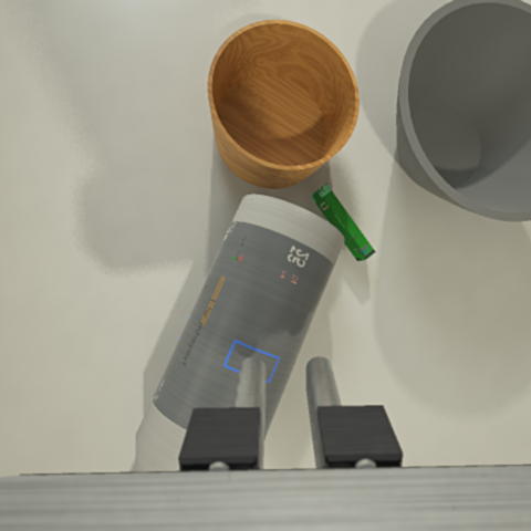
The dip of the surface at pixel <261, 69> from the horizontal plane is 86 deg.
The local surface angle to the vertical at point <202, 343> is 51 deg.
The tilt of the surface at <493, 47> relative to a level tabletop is 63 deg.
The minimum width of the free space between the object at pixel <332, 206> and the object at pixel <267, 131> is 0.01 metres.
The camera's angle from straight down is 9 deg.
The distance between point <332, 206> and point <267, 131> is 0.06 metres.
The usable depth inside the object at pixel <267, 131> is 0.04 metres.
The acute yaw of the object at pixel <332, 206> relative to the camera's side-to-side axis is 53 deg.
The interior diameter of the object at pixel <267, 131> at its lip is 0.07 metres.
